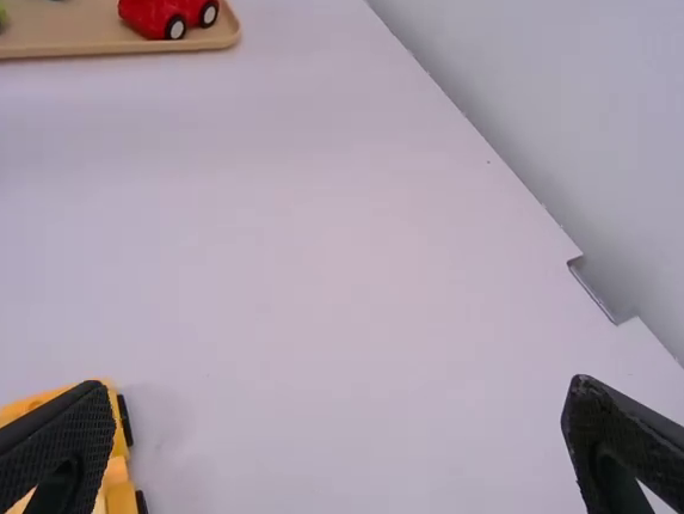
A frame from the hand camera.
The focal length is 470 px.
- Compute the x-y correction (tool frame, no approach) needed to point the gripper at the red car at (160,14).
- Move 0.165m to the left and 0.066m up.
